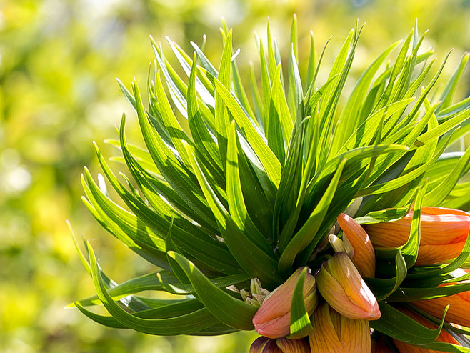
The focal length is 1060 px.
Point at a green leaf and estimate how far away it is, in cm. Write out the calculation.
Location: (159, 286)
Endpoints: (77, 301), (251, 277)
Size in pixels = sqrt((251 - 77)**2 + (301 - 277)**2) = 176 px
Real size ~ 7.9 cm
Depth = focal length * real size / size in pixels = 1060 * 7.9 / 176 = 47.6 cm
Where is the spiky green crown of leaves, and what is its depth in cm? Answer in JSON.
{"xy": [296, 189], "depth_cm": 43.7}
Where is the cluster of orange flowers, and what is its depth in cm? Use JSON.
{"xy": [354, 344], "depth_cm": 42.0}
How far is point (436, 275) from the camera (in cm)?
43.4
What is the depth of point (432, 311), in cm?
44.1
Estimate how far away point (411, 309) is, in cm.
44.6
